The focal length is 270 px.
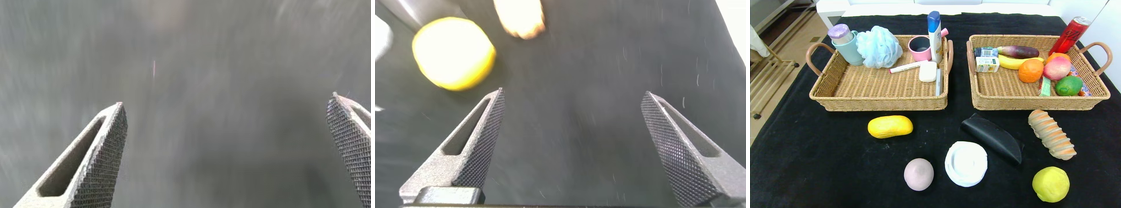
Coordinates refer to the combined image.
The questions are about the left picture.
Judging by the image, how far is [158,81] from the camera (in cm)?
26.8

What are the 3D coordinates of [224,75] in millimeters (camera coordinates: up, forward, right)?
(28, 266, 39)

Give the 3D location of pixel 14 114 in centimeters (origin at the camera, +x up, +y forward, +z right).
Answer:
(-1.0, 26.3, -15.8)

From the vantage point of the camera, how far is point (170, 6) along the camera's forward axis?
318 mm

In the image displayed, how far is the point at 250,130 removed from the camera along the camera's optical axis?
0.236 m

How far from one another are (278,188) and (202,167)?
0.063 meters

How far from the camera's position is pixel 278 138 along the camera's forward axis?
230mm

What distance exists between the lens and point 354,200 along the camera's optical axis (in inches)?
7.86

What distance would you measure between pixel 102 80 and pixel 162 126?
0.080 meters

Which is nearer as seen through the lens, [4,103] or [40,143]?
[40,143]

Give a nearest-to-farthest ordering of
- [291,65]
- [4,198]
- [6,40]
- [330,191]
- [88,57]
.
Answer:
[330,191], [4,198], [291,65], [88,57], [6,40]

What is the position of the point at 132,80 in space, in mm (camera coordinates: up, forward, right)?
(23, 271, -51)

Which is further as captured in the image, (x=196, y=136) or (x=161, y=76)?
(x=161, y=76)

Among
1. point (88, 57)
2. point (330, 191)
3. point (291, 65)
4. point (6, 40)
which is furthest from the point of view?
point (6, 40)

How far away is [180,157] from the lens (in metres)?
0.230

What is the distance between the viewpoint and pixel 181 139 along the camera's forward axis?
0.237m

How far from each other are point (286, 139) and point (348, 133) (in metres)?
0.127

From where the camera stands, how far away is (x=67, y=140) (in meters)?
0.245

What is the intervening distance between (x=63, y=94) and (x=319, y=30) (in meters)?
0.269

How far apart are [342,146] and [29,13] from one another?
1.147ft

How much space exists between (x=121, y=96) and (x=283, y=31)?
18.1 centimetres

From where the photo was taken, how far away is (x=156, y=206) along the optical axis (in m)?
0.211

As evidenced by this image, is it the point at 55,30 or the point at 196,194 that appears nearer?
the point at 196,194
